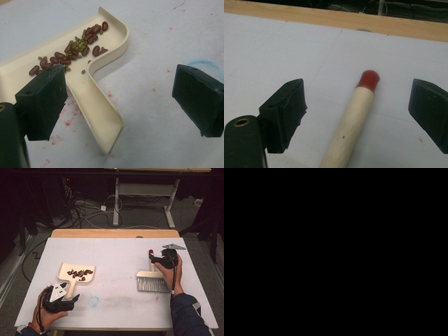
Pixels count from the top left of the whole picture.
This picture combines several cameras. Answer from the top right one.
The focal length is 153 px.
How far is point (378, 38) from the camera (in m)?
0.254
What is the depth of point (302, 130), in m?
0.160
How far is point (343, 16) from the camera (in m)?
0.338
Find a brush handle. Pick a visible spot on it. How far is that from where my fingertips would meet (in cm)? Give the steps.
Where the fingertips would meet: pixel (357, 92), depth: about 11.2 cm
Brush handle: pixel (351, 119), depth: about 14.1 cm
Ahead = object depth - fingertip depth = 14.1 - 11.2 = 2.9 cm
Right of the fingertips: about -0.3 cm
Down from the fingertips: about 2.6 cm
Straight-line distance = sqrt(ahead^2 + right^2 + down^2) = sqrt(2.9^2 + (-0.3)^2 + 2.6^2) = 3.9 cm
